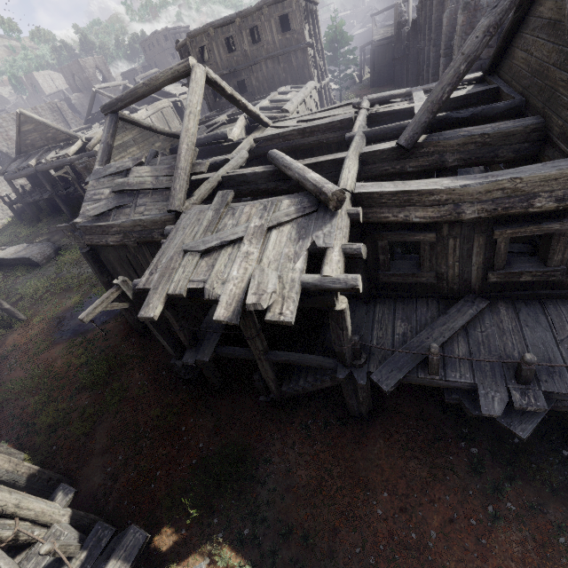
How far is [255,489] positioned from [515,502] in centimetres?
592

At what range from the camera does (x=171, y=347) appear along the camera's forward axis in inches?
377

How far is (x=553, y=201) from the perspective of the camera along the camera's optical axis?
17.0ft

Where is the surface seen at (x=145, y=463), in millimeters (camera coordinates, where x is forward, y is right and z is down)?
(8766, -4260, 5547)

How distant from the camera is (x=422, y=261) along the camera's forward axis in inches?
270

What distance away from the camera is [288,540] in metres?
6.60

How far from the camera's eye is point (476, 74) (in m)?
10.8

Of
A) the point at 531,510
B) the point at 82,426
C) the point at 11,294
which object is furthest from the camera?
the point at 11,294

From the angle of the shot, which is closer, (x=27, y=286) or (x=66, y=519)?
(x=66, y=519)

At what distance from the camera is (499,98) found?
30.2 ft

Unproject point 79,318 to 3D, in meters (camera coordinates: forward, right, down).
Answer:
(7.11, -5.12, 0.85)

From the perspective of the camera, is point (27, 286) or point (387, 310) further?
point (27, 286)

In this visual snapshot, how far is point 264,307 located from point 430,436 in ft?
20.2

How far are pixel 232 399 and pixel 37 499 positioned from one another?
5.07 meters

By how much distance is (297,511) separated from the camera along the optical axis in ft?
22.7

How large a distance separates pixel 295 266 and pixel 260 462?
5.99 meters

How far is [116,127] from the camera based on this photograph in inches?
455

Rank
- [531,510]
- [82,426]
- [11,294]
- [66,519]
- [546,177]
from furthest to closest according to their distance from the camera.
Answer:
1. [11,294]
2. [82,426]
3. [66,519]
4. [531,510]
5. [546,177]

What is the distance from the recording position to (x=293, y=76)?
72.2ft

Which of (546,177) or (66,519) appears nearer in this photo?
(546,177)

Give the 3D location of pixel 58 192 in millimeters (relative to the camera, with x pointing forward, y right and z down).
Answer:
(26031, -20703, -8419)

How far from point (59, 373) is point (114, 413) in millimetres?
3940

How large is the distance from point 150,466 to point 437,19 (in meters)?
28.2
